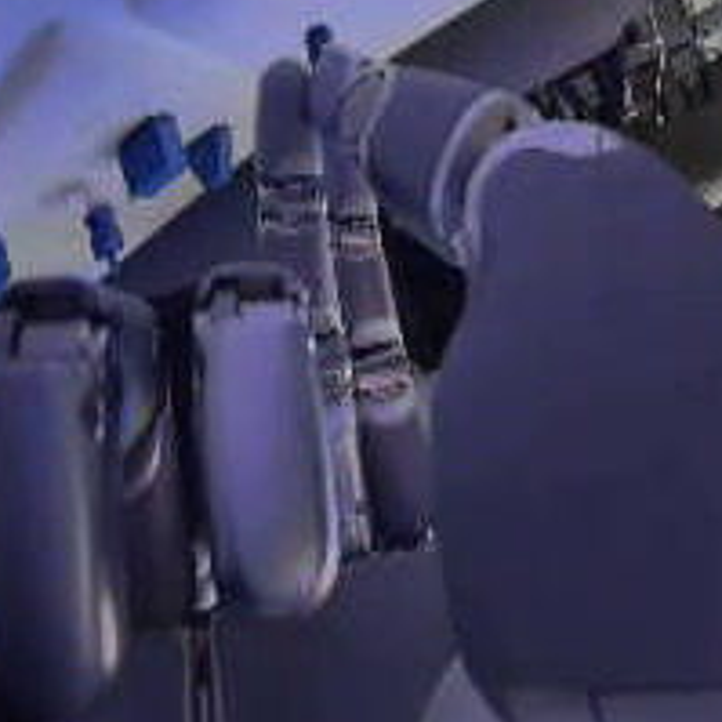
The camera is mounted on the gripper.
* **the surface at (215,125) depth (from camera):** 0.192 m
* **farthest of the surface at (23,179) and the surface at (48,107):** the surface at (23,179)
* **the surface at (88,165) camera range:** 0.166 m
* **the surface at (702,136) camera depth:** 1.190 m
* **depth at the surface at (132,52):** 0.123 m
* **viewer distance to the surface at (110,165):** 0.175 m
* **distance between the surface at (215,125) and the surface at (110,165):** 0.045 m
